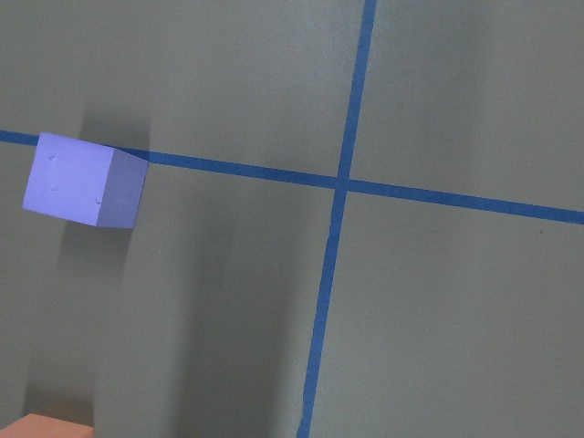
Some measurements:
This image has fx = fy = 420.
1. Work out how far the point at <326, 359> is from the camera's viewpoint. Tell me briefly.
Maybe 352 mm.
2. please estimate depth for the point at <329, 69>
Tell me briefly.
Depth: 365 mm.
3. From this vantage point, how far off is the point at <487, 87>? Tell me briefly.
Its depth is about 353 mm.
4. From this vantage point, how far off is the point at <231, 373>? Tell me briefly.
Close to 358 mm.
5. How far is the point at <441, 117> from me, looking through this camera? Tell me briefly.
355 mm.
